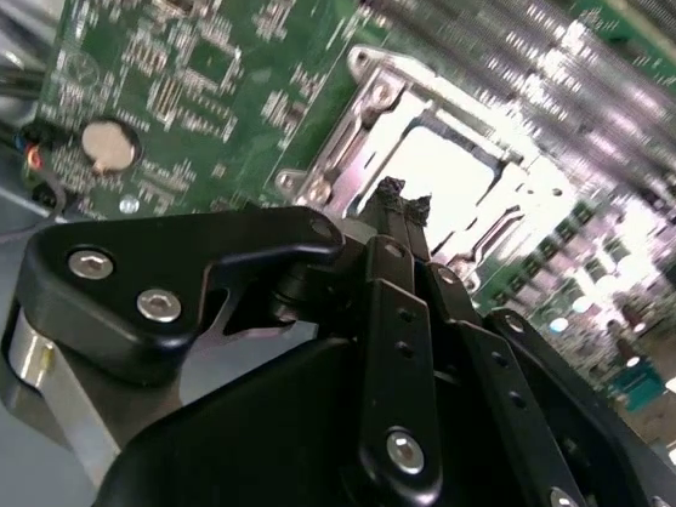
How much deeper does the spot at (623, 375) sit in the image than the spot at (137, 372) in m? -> 0.170 m
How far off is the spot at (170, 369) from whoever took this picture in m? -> 0.072 m
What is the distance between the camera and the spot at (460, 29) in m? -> 0.159 m
